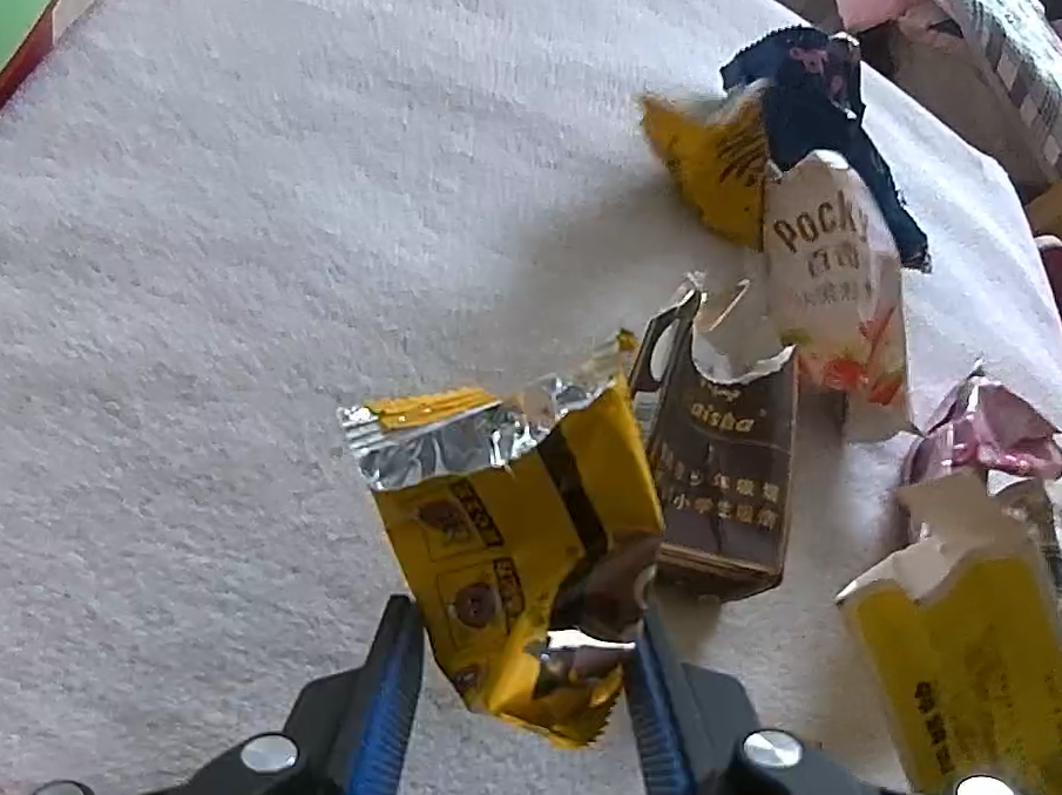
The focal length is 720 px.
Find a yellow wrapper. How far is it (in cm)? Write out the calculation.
Pixel: (520, 510)
Edges: (412, 591), (661, 528)
Span in pixels = √((661 - 412)² + (591 - 528)²) = 257 px
Physical span ≈ 4.1 cm
Depth = focal length · physical span / span in pixels = 720 · 4.1 / 257 = 11.5 cm
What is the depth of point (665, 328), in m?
0.18
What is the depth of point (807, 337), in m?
0.21
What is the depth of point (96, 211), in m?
0.15
